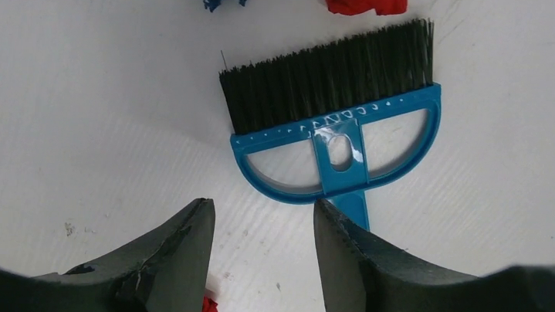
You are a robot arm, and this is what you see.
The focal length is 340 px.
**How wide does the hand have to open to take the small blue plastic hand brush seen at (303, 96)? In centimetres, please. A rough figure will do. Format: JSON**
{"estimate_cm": 11}

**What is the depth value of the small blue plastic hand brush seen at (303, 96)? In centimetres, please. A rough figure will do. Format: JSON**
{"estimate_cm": 17}

